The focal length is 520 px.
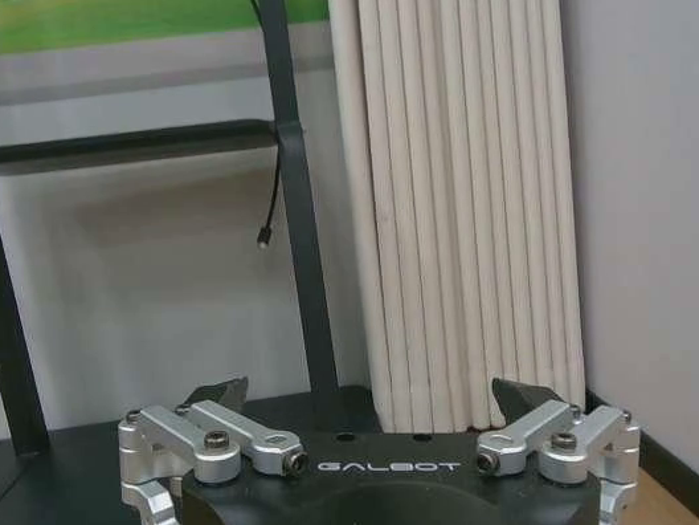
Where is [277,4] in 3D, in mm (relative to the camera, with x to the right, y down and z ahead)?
(-114, -408, 821)

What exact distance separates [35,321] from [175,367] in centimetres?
28.2

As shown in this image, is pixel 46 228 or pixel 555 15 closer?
pixel 555 15

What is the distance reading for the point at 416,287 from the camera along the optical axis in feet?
2.895

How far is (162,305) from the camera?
1010 millimetres

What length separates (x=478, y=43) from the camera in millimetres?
829

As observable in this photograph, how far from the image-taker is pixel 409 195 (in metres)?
0.857

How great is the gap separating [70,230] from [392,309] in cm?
62.2

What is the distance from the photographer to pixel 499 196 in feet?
2.855

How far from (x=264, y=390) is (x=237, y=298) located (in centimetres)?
19.7

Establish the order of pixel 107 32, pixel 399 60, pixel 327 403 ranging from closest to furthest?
pixel 327 403 < pixel 399 60 < pixel 107 32

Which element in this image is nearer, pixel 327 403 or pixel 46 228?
pixel 327 403

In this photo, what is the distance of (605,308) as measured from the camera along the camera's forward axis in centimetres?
88.2

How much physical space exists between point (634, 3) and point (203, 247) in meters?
0.798

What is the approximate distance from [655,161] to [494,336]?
0.372m

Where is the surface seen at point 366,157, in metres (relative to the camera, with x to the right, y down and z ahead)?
(0.027, -0.174, 0.860)

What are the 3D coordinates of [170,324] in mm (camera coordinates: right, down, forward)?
(-354, 122, 1018)

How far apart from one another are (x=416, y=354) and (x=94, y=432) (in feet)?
2.018

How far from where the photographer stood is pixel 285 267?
1014 millimetres

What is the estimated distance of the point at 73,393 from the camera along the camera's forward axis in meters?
1.023

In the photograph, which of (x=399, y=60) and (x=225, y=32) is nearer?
(x=399, y=60)

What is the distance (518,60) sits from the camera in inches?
32.94

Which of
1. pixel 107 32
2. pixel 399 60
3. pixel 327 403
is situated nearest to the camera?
pixel 327 403
